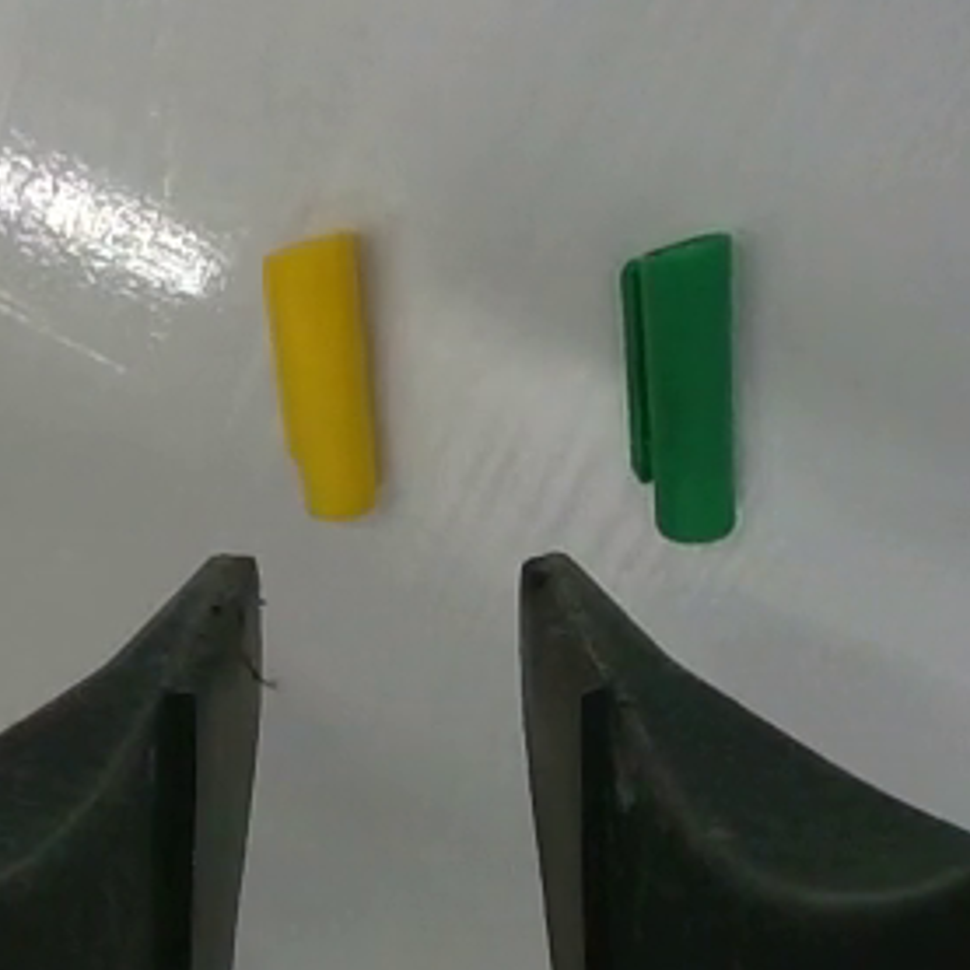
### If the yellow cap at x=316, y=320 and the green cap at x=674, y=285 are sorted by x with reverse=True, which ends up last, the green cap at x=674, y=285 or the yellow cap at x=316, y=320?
the yellow cap

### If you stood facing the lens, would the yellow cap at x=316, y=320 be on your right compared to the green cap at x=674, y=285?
yes

